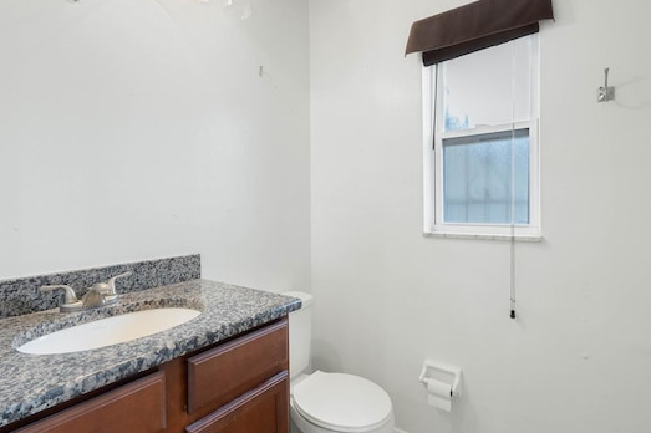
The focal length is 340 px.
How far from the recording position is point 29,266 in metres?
1.07

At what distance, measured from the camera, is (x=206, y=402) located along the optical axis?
876 millimetres

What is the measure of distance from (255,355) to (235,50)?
140cm

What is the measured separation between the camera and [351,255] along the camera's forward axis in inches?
77.6

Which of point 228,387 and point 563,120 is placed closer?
point 228,387

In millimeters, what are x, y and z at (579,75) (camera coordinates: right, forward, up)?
(984, 1307, 548)

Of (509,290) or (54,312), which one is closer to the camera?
(54,312)

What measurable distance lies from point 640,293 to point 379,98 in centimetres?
139

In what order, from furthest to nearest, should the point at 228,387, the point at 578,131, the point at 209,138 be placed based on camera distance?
the point at 209,138 → the point at 578,131 → the point at 228,387

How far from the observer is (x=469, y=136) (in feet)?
5.45

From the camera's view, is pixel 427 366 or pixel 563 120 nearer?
pixel 563 120

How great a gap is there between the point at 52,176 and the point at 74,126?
18 cm

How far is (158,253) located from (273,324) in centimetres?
62

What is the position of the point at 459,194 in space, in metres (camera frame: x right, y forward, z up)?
(0.67, 1.71, 0.11)

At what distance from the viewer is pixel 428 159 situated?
5.69 ft

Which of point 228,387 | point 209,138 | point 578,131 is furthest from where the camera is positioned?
point 209,138

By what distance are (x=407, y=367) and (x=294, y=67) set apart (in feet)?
5.82

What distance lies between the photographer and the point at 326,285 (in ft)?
6.85

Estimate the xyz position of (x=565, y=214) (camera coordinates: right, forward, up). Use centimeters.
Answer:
(96, 136, 1)

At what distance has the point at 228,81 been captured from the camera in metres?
1.63

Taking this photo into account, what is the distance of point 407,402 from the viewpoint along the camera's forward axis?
5.91 feet

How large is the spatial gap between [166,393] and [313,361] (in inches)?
58.5

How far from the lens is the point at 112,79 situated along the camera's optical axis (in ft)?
4.08
